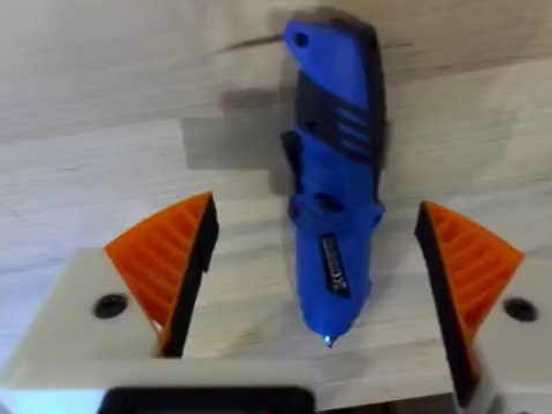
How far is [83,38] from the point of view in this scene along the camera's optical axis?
8.74 inches

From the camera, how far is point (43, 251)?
28.6 centimetres

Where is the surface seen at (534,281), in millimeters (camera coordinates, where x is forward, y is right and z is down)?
(112, 72, 21)

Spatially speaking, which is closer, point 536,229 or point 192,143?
point 192,143

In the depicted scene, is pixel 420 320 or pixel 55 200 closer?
pixel 55 200

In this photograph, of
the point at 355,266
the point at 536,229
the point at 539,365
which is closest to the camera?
the point at 539,365

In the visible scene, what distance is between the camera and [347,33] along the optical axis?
19.2cm

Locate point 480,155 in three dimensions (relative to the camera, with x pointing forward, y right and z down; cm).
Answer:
(25.6, 12.9, -3.2)

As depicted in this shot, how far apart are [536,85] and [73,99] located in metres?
0.263

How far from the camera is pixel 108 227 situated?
0.911 feet

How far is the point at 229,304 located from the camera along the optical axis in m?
0.312

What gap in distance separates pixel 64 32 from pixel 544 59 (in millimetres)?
259

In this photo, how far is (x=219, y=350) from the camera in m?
0.336

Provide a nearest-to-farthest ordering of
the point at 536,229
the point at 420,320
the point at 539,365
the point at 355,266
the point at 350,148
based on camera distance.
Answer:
the point at 539,365
the point at 350,148
the point at 355,266
the point at 536,229
the point at 420,320

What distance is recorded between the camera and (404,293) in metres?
0.311

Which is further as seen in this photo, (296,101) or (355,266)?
(355,266)

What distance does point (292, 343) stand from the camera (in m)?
0.334

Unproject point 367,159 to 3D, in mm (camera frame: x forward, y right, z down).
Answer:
(217, 48, -25)

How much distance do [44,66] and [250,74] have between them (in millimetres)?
106

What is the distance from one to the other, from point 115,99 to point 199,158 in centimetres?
5.5

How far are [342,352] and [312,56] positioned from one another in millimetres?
241

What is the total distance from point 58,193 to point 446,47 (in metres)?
0.243

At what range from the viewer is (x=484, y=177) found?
0.866 ft
